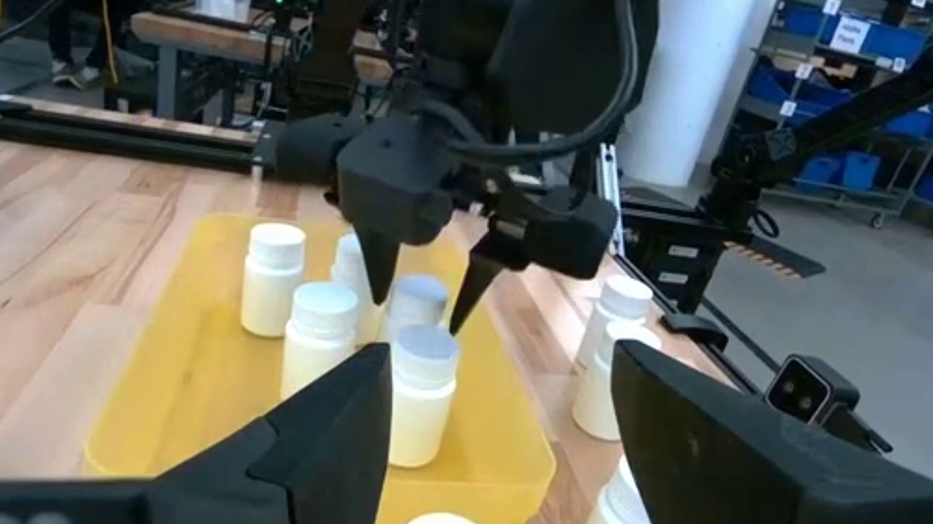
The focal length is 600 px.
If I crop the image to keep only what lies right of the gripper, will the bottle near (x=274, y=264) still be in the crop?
no
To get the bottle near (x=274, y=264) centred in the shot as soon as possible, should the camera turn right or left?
left
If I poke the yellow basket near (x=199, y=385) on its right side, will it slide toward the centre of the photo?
no
